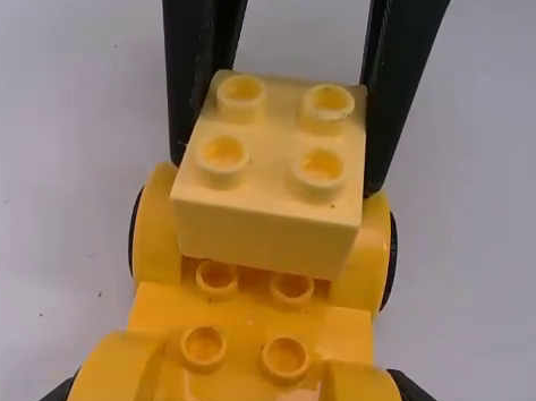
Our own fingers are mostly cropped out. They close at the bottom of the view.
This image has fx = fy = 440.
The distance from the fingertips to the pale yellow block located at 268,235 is 3.9 cm.
